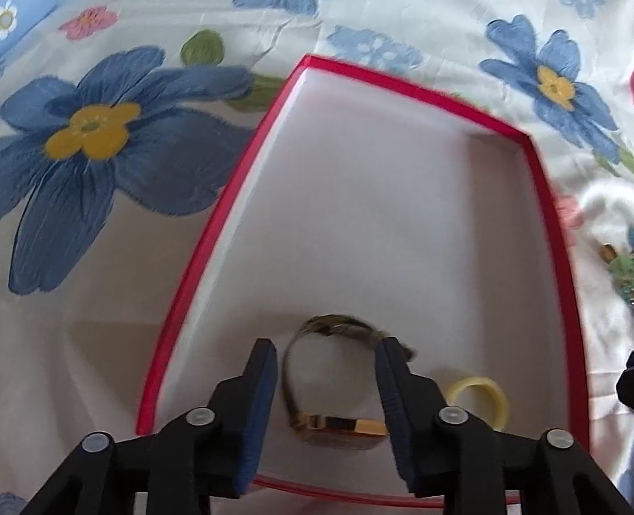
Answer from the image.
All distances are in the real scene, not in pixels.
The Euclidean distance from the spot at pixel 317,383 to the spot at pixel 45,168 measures twenty-four centimetres.
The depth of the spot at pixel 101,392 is fourteen centimetres.
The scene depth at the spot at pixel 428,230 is twenty-two centimetres.
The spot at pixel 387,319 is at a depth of eighteen centimetres.
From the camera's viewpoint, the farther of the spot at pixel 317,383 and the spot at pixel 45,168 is the spot at pixel 45,168.
